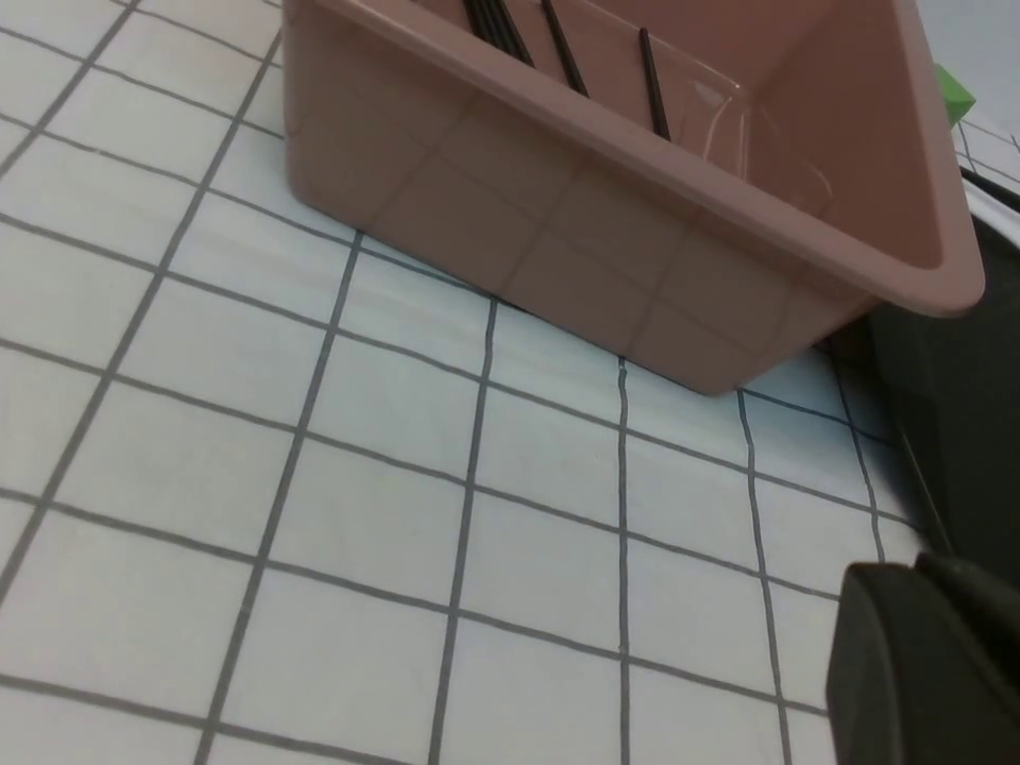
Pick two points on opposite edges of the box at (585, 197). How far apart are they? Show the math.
Physical size ~ 21.2 cm
Endpoints: (299, 197), (964, 197)
Size in pixels = 964 - 299 = 665 px
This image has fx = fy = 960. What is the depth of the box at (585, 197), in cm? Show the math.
Distance = focal length * physical size / size in pixels = 960 * 21.2 / 665 = 30.6 cm
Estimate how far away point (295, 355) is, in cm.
26.8
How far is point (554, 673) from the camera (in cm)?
23.9
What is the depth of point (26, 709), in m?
0.185
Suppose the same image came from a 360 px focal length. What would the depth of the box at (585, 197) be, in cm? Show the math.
Distance = focal length * physical size / size in pixels = 360 * 21.2 / 665 = 11.5 cm
